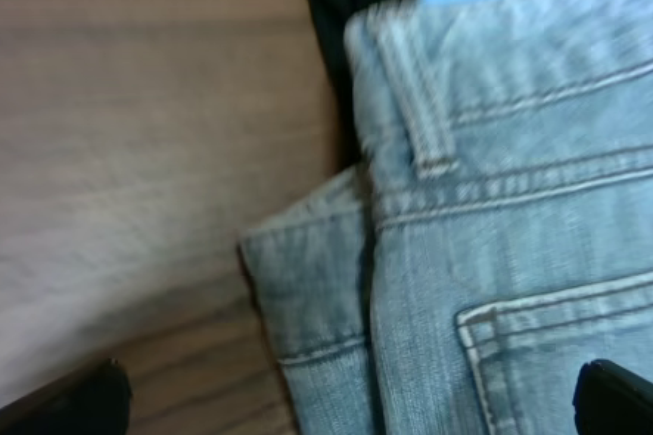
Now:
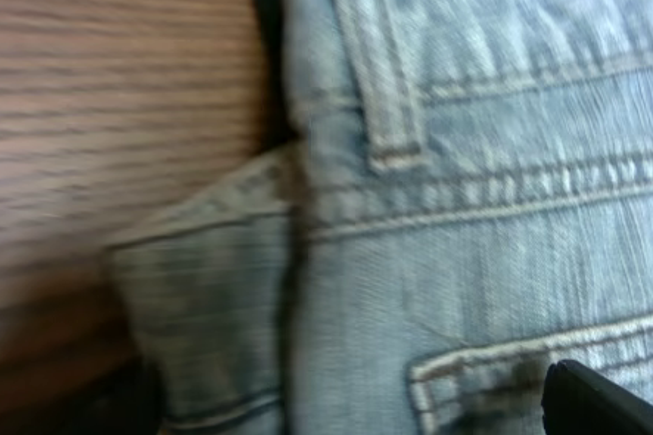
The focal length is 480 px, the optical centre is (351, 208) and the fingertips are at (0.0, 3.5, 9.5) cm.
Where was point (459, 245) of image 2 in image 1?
[487, 226]
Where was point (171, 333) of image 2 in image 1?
[286, 296]
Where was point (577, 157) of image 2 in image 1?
[574, 155]
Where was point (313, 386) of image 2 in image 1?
[388, 327]
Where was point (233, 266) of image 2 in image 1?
[326, 249]
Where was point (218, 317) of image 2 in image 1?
[318, 284]
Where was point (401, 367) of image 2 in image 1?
[451, 316]
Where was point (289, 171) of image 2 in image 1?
[359, 182]
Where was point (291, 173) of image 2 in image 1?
[361, 183]
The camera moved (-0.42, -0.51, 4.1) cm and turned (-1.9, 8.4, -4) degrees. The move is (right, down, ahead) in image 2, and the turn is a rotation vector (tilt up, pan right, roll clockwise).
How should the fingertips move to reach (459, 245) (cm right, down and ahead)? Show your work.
Match in image 1: (487, 226)
Lens distortion: small
With the camera's turn undone = (487, 226) rotated by (1.9, -8.4, 4) degrees = (412, 217)
Shift in x = 412 - 459 = -47 px
Pixels from centre = 412 - 351 = 61 px
Depth = (focal length * move right - pixels from centre * move ahead) / shift = (480 * (-0.42) - 61 * 4.1) / (-47) = (-201.6 - 250.1) / (-47) = -451.7 / (-47) = 9.6 cm
Right of the camera = (x - centre x) * depth / focal length = (459 - 351) * 9.6 / 480 = 2.2 cm
Down from the camera = (y - centre y) * depth / focal length = (245 - 208) * 9.6 / 480 = 0.7 cm
From the fingertips = (right, down, depth) - fingertips = (2.2, 0.7, 9.6) - (0.0, 3.5, 9.5) = (2.2, -2.8, 0.1) cm
Would the fingertips close on that exact spot? no
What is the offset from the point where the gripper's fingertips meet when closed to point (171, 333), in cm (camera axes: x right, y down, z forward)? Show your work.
Match in image 1: (286, 296)
Lens distortion: small
With the camera's turn undone = (286, 296) rotated by (1.9, -8.4, 4) degrees = (207, 275)
Shift in y = 275 - 333 = -58 px
Pixels from centre = 275 - 208 = 67 px
Depth = (focal length * move down - pixels from centre * move ahead) / shift = (480 * (-0.51) - 67 * 4.1) / (-58) = (-244.8 - 274.7) / (-58) = -519.5 / (-58) = 9.0 cm
Right of the camera = (x - centre x) * depth / focal length = (171 - 351) * 9.0 / 480 = -3.4 cm
Down from the camera = (y - centre y) * depth / focal length = (333 - 208) * 9.0 / 480 = 2.3 cm
From the fingertips = (right, down, depth) - fingertips = (-3.4, 2.3, 9.0) - (0.0, 3.5, 9.5) = (-3.4, -1.2, -0.5) cm
Would the fingertips close on that exact spot? maybe
